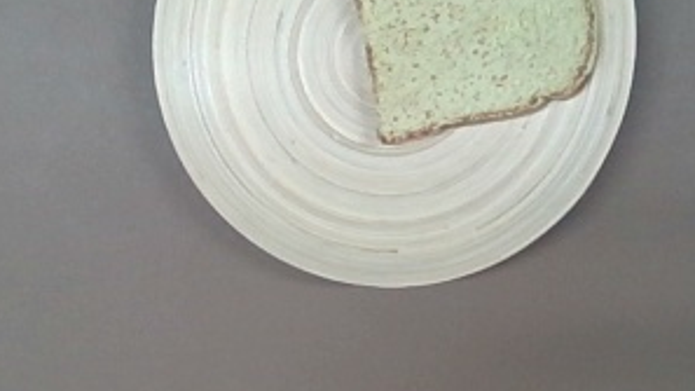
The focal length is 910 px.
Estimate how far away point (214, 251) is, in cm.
64.4
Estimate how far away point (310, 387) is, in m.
0.65
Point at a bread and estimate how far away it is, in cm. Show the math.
Pixel: (480, 26)
Edges: (366, 55), (592, 6)
Apparent span = √((592 - 366)² + (55 - 6)²) = 231 px
Real span ≈ 14.2 cm
Depth = focal length · real span / apparent span = 910 · 14.2 / 231 = 55.9 cm
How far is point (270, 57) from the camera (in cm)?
60.1
